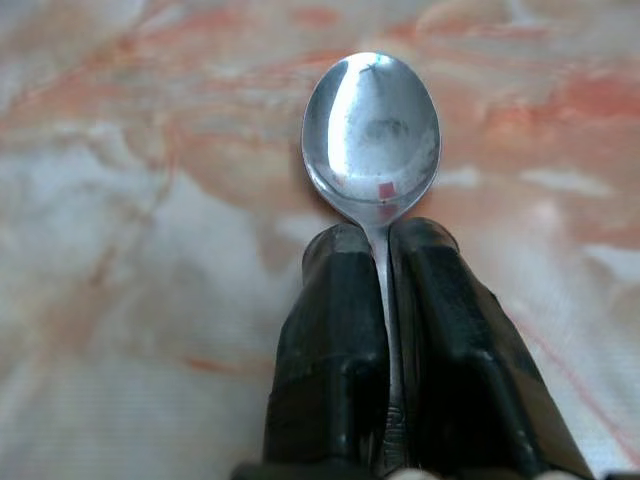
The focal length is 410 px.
Calculate the distance from point (558, 353) to the silver spoon at pixel (372, 135). Answer in a sentence.
=> They're about 3.2 inches apart.
Calculate the distance from point (162, 200) to point (63, 68). Answer in a sentence.
=> They're about 4.7 inches apart.
Calculate the distance from point (441, 61) to point (47, 229). Answer in a sentence.
=> They're about 6.3 inches apart.
Calculate the distance from point (294, 319) to point (152, 218). Answer in a sentence.
=> They're about 2.8 inches apart.
Determine whether point (441, 61) is positioned farther from the camera than the silver spoon at pixel (372, 135). Reply YES or NO.
=> YES
Which is nearer to the camera, would you say: point (63, 68) or point (294, 319)? Tell me briefly.
=> Point (294, 319), by the look of it.
Which has more distance from the camera: point (558, 353) or point (162, 200)? Tell me briefly.
=> Farther: point (162, 200)
